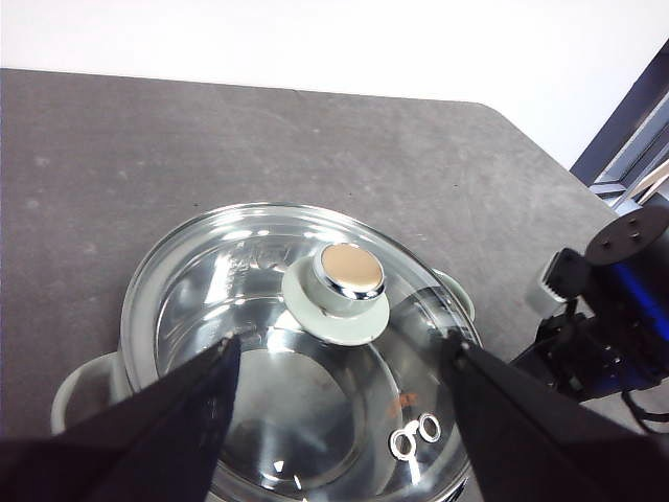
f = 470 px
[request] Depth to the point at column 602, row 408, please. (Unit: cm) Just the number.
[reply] 54.1
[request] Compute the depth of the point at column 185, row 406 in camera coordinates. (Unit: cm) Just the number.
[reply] 9.5
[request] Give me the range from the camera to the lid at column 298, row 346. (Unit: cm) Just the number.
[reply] 41.4
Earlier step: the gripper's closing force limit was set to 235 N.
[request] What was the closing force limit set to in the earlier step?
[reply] 235 N
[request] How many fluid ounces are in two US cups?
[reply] 16 fluid ounces
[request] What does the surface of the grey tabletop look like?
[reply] It has a mottled grey finish with some faint, lighter spots.
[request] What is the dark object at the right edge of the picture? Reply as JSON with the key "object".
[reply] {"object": "black robotic hand or gripper"}
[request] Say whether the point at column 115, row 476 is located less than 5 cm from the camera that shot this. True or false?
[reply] false
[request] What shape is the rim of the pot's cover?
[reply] Round
